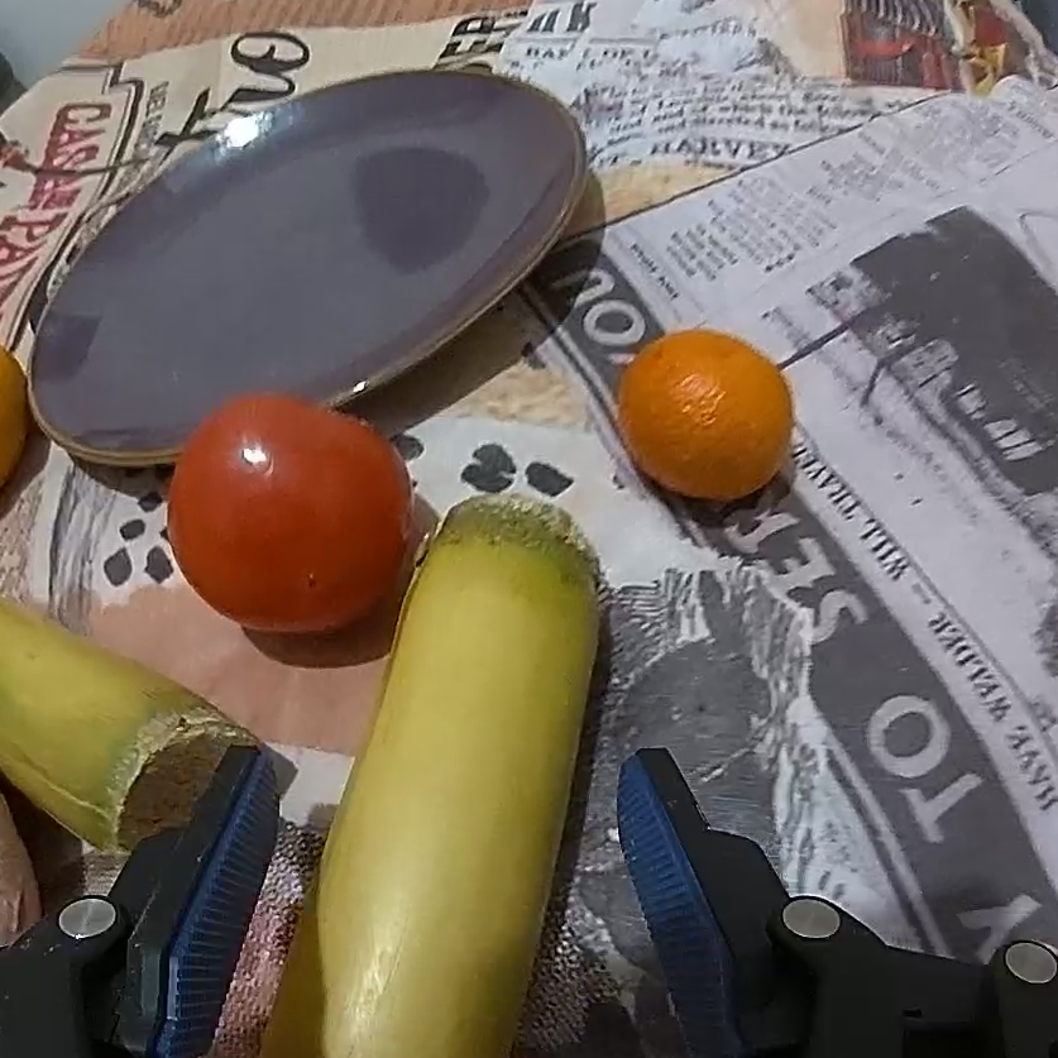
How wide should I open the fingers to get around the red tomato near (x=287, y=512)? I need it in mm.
46
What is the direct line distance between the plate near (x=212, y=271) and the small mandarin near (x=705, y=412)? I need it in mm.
183
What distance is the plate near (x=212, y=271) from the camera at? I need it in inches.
9.7
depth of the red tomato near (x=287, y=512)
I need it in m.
0.135
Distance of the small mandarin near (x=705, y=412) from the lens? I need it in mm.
143
